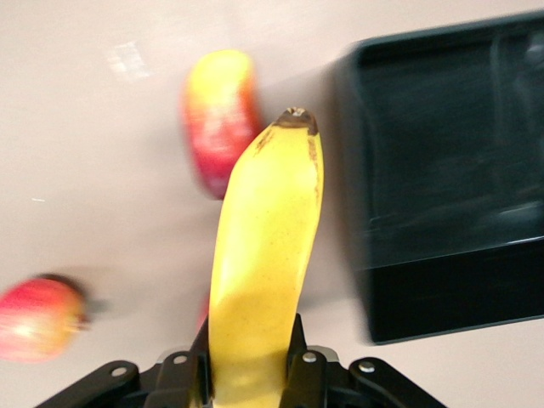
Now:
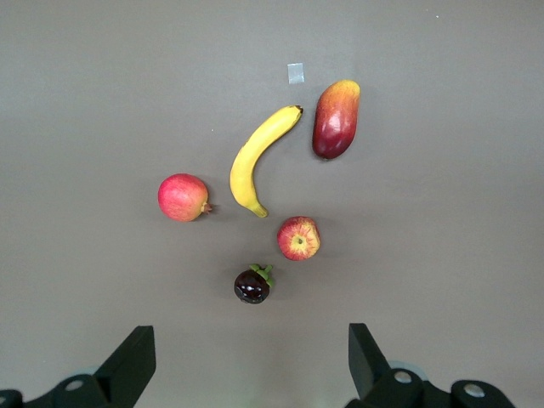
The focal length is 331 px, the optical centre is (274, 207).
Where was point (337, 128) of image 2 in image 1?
[223, 154]
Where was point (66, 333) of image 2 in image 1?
out of view
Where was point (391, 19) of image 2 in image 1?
out of view
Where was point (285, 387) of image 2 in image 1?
out of view
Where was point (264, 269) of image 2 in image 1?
hidden
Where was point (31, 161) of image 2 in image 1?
out of view
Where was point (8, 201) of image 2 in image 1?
out of view
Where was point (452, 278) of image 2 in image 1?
hidden
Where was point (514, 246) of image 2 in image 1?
out of view
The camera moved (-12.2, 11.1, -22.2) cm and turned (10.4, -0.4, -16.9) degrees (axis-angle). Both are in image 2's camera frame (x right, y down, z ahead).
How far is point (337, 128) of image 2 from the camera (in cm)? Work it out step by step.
Match in image 1: (223, 154)
Lens distortion: small
With the camera's turn undone = (223, 154) rotated by (-10.4, 0.4, 16.9) degrees = (235, 202)
Shift in x = 235 - 337 = -102 px
Pixels from centre = 235 - 274 = -39 px
Depth = (focal length * move right - pixels from centre * move ahead) / shift = (331 * (-12.2) - (-39) * (-22.2)) / (-102) = (-4038.2 - 865.8) / (-102) = -4904 / (-102) = 48.1 cm
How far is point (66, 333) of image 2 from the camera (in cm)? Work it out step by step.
Match in image 1: out of view, so can't triangulate
Depth by eye ~ 64.0 cm
